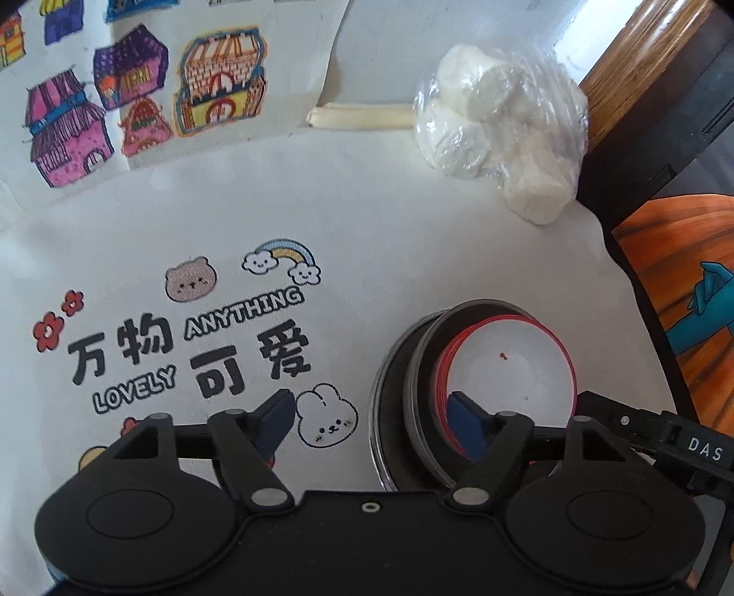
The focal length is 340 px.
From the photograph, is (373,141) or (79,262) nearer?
(79,262)

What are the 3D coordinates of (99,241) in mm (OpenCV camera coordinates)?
(-214, -59, 204)

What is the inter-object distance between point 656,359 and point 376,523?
48.6cm

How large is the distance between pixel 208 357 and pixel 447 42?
1.256 ft

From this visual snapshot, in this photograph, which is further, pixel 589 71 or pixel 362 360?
pixel 589 71

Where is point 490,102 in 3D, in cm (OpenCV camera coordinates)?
(10.9, -19.5, 25.4)

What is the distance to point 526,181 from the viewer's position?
30.6 cm

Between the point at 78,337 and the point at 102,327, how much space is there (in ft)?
0.074

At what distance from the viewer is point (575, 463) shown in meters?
0.065

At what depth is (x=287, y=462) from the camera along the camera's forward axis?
0.638 feet

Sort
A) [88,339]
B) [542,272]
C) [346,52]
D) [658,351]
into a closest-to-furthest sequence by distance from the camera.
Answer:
[88,339] < [346,52] < [542,272] < [658,351]

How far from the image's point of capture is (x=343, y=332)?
0.240 meters

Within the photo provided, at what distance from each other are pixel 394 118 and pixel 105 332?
0.338 metres

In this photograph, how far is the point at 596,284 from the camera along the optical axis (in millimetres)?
350

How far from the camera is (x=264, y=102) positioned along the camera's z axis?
26.0cm

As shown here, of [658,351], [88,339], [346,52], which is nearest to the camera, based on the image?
[88,339]

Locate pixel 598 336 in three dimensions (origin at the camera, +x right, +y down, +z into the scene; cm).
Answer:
(25.4, 2.3, 32.0)

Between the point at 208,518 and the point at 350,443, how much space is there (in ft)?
0.556

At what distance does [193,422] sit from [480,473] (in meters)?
0.182

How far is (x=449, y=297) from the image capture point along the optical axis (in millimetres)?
279

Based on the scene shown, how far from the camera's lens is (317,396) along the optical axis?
217mm

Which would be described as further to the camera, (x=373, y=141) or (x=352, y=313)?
(x=373, y=141)

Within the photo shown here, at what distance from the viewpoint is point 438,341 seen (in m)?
0.185
